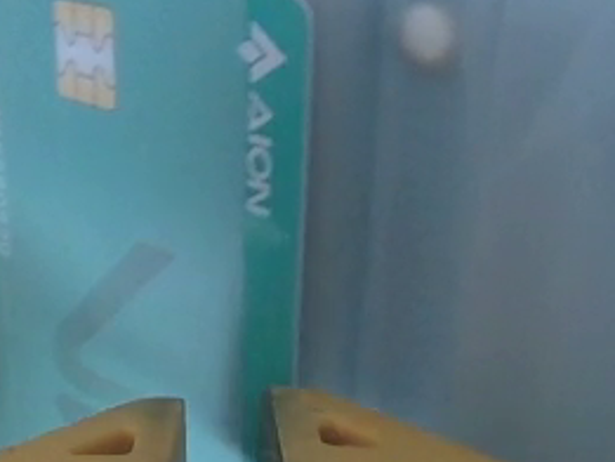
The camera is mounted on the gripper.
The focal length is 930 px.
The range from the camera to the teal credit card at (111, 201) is 101 millimetres.
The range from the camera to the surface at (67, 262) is 109 millimetres.
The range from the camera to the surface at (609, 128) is 80 millimetres.
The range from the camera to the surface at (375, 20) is 85 millimetres.
